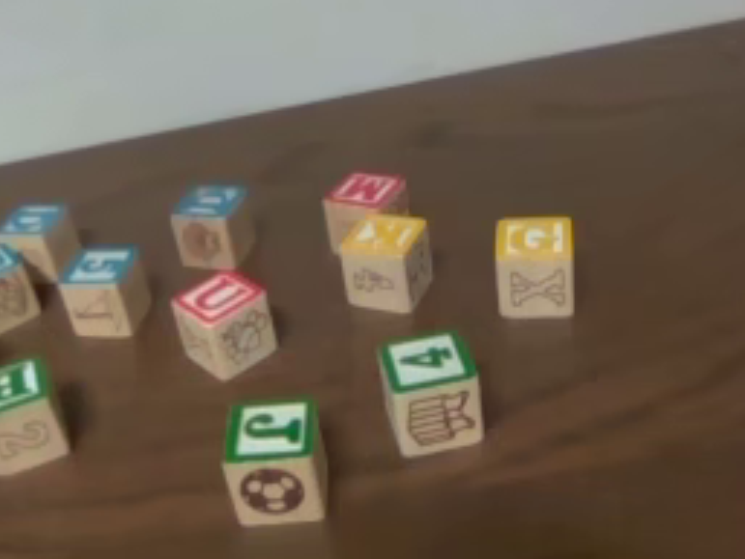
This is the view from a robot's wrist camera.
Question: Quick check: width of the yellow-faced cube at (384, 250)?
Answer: 3.8 cm

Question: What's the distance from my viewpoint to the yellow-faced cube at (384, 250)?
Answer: 39.8 cm

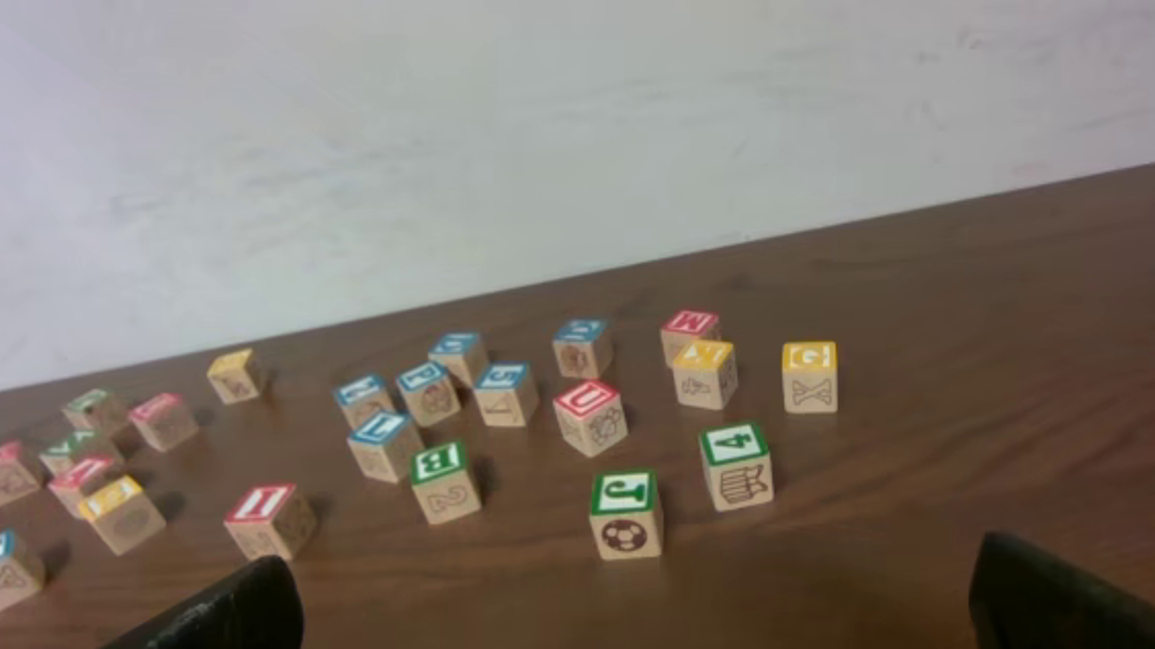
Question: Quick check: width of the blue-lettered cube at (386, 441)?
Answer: 4.1 cm

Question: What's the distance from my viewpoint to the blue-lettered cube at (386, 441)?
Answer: 39.3 cm

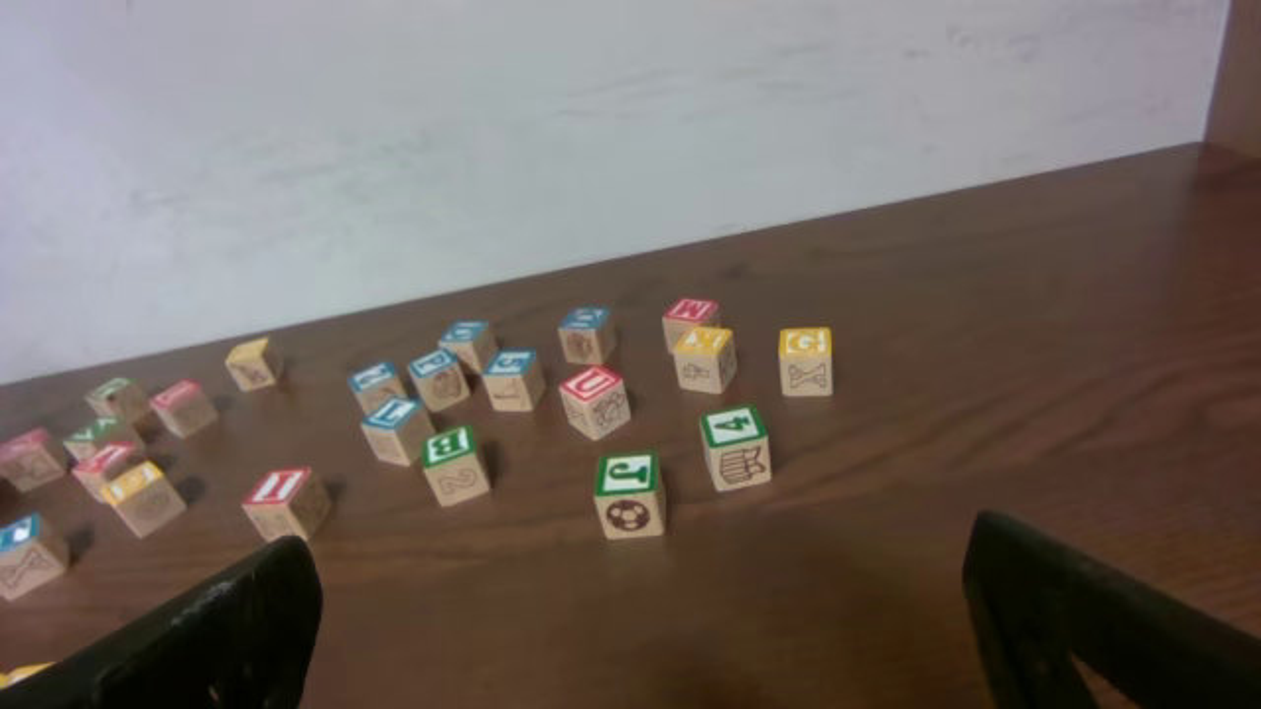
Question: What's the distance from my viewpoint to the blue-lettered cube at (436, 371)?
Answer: 44.3 cm

